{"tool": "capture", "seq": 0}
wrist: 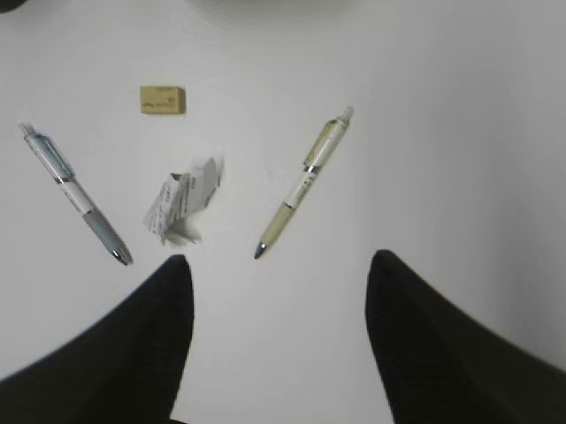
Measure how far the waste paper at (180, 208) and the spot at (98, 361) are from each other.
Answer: 28.0 cm
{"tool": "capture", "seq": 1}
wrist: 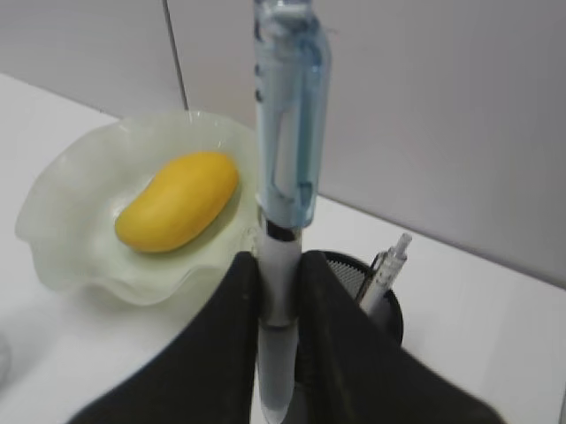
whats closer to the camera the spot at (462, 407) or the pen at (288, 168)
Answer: the spot at (462, 407)
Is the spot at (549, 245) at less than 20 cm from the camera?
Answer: no
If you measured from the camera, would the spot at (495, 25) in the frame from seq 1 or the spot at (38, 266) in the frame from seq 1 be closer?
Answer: the spot at (495, 25) in the frame from seq 1
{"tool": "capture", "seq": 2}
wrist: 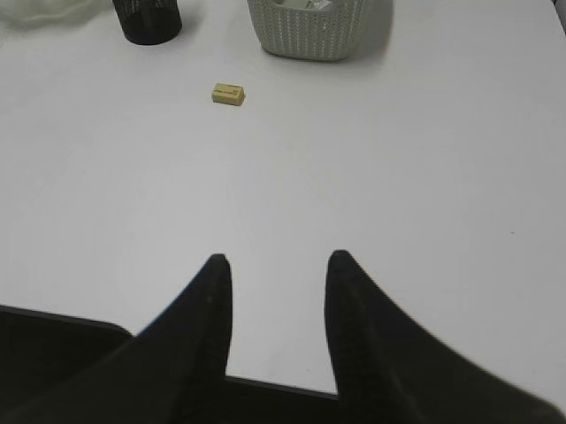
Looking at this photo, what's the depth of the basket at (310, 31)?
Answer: 49.1 cm
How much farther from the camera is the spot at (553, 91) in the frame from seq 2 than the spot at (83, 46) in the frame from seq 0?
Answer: 12.4 cm
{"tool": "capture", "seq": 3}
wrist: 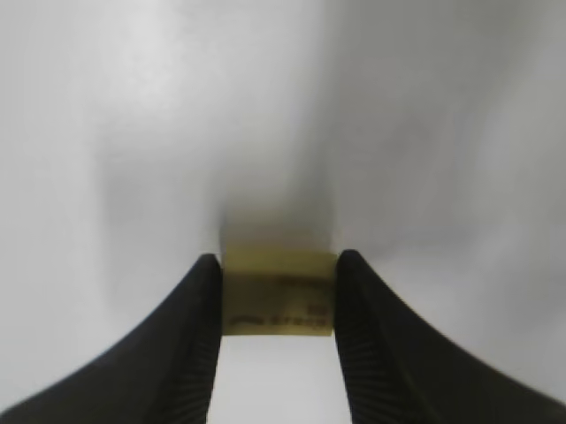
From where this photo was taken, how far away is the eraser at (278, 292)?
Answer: 11.3 cm
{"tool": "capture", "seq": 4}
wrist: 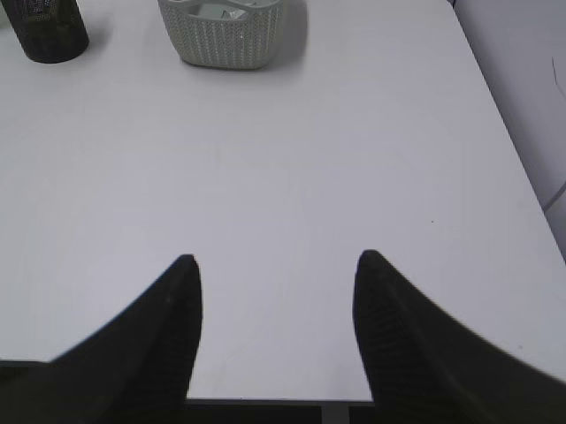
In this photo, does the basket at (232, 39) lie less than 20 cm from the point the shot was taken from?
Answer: no
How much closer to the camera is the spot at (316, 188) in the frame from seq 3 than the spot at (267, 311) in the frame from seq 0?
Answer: 25.8 cm
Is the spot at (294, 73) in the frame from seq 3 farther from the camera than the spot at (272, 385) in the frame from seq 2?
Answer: no
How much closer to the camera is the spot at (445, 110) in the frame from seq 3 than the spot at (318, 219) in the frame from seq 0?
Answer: 25.7 cm
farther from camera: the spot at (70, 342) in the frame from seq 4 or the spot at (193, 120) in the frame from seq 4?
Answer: the spot at (193, 120) in the frame from seq 4
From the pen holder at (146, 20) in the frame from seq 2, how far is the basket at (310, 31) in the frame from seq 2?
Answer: 20.5 cm
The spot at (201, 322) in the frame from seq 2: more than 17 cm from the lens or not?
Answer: no
